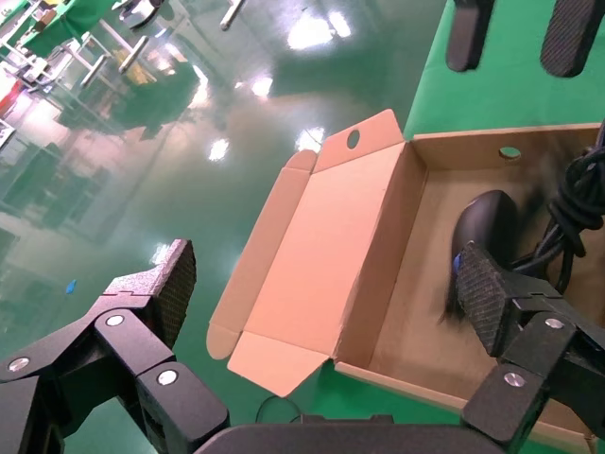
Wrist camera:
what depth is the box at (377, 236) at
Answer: That's 39.0 cm.
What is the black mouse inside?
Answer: An open cardboard box
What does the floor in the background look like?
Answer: Green, smooth and shiny
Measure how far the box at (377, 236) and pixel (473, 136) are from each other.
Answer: Close to 12.6 cm.
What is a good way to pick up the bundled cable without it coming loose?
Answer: Grip the whole coil together
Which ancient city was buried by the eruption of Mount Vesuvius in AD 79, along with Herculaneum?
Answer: The Roman city of Pompeii was buried by the eruption.
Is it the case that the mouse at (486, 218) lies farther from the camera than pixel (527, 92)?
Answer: No.
